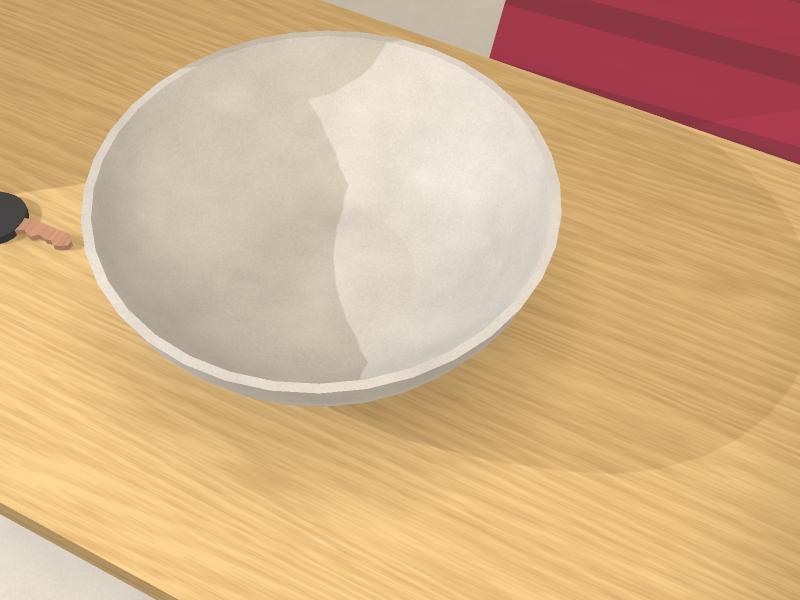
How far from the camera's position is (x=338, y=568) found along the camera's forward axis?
0.28m

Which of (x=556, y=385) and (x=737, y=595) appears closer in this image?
(x=737, y=595)

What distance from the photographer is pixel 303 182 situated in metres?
0.36

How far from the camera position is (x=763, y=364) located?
323 millimetres

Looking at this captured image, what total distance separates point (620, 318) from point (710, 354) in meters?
0.03

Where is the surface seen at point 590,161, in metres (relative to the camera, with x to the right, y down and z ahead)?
(0.075, -0.054, 0.376)

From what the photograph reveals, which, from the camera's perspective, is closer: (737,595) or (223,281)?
(737,595)

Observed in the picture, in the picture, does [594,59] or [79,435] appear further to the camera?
[594,59]

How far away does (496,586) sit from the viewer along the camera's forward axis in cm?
27.8

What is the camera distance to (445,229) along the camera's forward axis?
1.131ft

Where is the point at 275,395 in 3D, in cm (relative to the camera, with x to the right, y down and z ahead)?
(-3.4, 2.6, 26.2)

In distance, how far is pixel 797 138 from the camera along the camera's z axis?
40.9 centimetres

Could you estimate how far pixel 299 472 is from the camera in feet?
0.98

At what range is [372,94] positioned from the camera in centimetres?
35.3

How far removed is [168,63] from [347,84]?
9.7cm

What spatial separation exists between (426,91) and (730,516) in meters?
0.18

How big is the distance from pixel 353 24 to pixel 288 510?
0.23m
